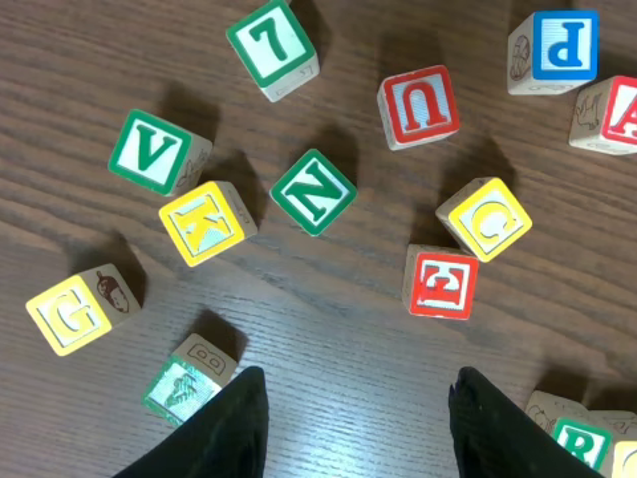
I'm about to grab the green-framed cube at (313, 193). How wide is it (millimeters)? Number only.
30
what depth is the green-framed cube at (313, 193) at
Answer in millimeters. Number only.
194
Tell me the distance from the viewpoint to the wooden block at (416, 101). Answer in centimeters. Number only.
19.1
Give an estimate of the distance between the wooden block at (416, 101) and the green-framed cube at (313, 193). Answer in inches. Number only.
2.4
